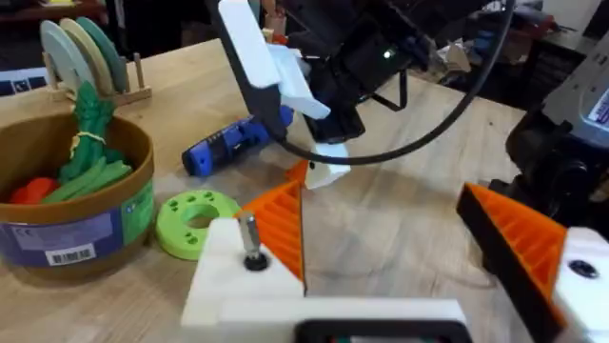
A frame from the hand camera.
Operator: How far into the scene is the blue screwdriver at 232,143, counting from the camera?
Robot: 460mm
Operator: Of the two, the spot at 318,218 and the spot at 150,255, which is closest to the camera?
Robot: The spot at 150,255
Operator: Which is farther out, the spot at 110,275 or the spot at 120,182?
Robot: The spot at 110,275
Operator: Let me know the depth of the spot at 48,309.
Robot: 279mm
Operator: From the camera, how far is the spot at 504,125?
Robot: 741mm
Operator: What's the length of the vector from the spot at 150,255 to the blue screwdriver at 232,143?
Robot: 181mm
Operator: So how far away from us is the spot at 451,138 in this picture?
Robot: 650mm
